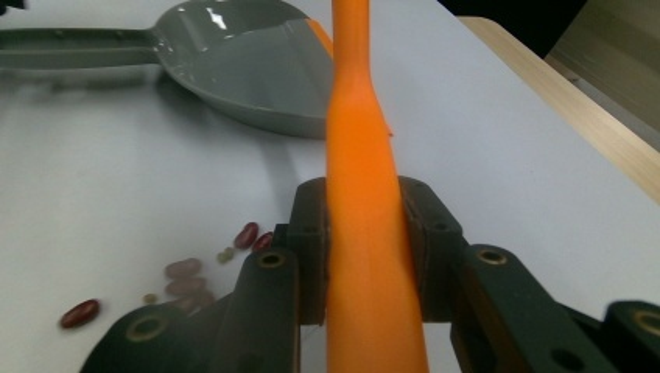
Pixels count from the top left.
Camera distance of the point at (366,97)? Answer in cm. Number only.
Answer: 9.9
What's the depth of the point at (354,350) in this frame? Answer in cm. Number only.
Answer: 6.8
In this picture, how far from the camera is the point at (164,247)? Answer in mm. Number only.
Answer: 168
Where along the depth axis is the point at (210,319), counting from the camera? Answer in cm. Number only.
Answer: 6.4
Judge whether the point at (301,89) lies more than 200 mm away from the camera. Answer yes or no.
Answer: yes
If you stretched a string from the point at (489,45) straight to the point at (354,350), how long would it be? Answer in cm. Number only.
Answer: 44.0
